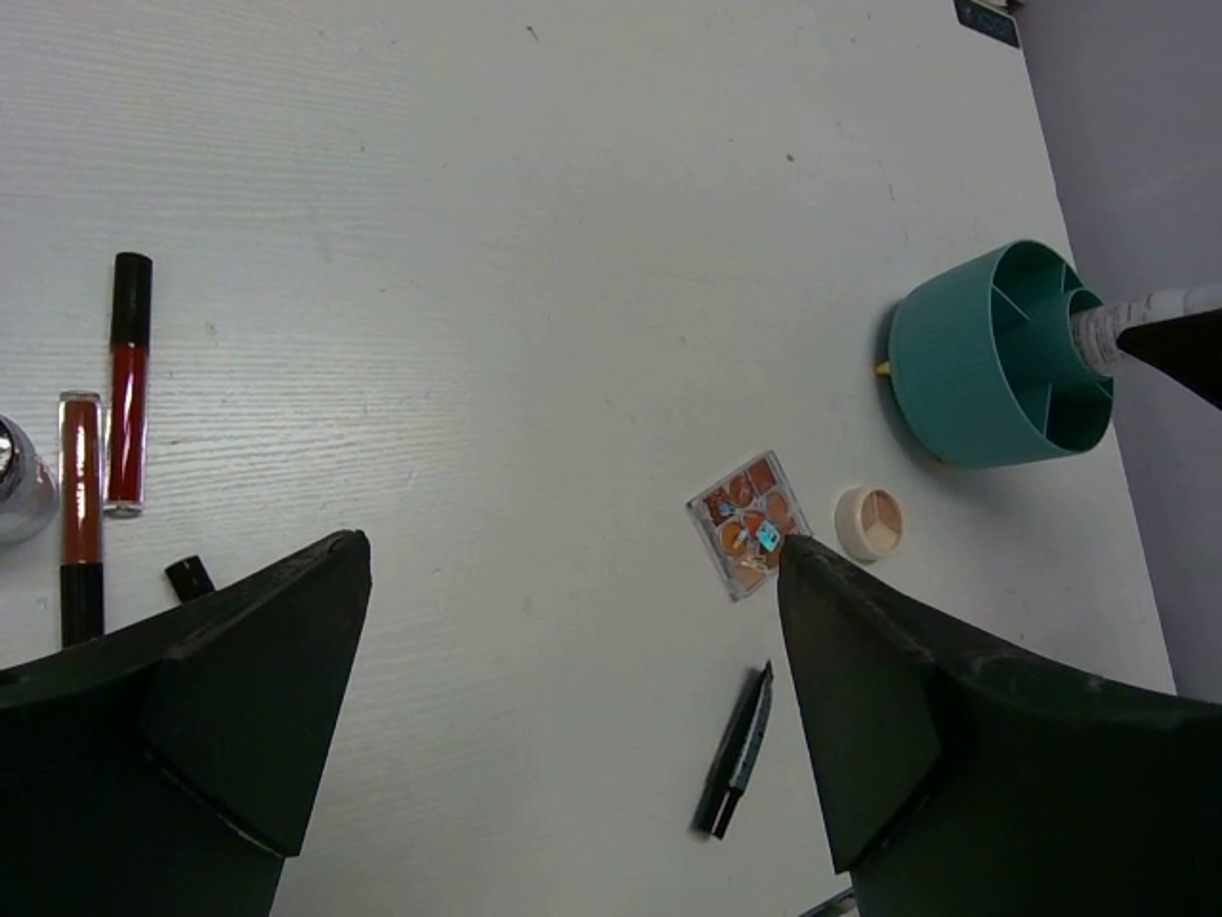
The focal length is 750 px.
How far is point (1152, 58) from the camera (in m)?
0.710
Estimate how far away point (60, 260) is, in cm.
29.4
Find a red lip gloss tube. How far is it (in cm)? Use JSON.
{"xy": [134, 268], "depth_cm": 29.9}
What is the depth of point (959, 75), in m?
0.683
